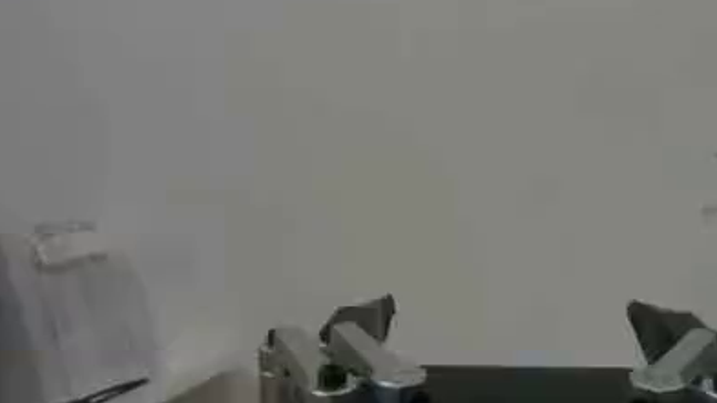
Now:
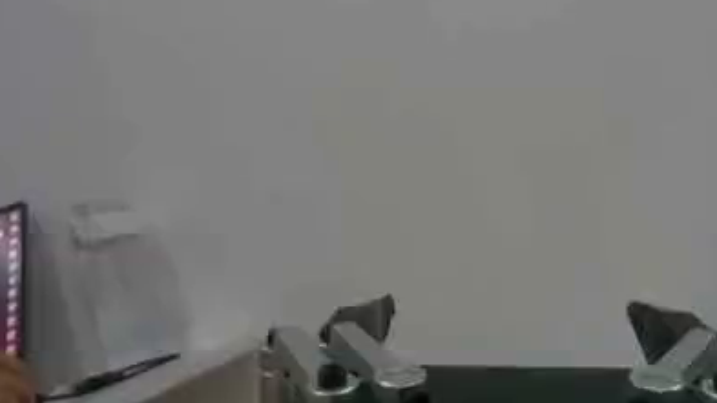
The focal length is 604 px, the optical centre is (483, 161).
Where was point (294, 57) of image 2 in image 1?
[265, 69]
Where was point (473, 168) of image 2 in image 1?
[450, 178]
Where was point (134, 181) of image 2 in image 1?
[99, 200]
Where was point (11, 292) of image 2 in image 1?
out of view
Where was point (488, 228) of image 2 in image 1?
[466, 239]
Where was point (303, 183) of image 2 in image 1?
[276, 197]
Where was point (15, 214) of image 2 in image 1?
out of view
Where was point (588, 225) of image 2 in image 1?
[567, 233]
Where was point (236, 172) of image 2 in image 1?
[206, 188]
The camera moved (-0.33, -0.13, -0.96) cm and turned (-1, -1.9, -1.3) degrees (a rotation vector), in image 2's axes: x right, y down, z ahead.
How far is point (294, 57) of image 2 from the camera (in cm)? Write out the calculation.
Same point in image 1: (265, 69)
Lens distortion: small
Without the rotation = (265, 69) rotated by (1, 1.9, 1.3) degrees = (289, 55)
Parallax in x = 289 - 294 = -5 px, too small to triangulate
Estimated depth ≈ 70.5 cm
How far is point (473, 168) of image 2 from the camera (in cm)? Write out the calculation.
Same point in image 1: (450, 178)
Lens distortion: small
Without the rotation = (450, 178) rotated by (1, 1.9, 1.3) degrees = (470, 167)
Parallax in x = 470 - 473 = -3 px, too small to triangulate
Estimated depth ≈ 70.2 cm
